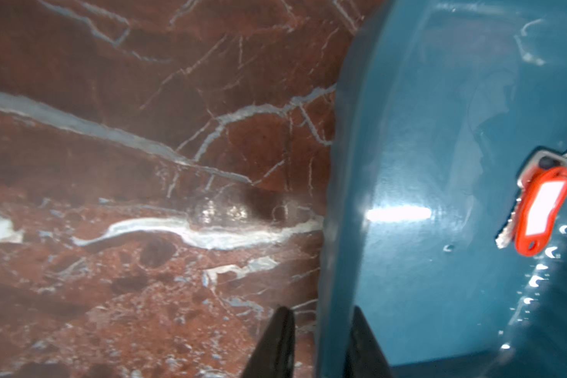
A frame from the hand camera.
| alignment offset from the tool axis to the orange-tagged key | Right 0.117m, up 0.020m |
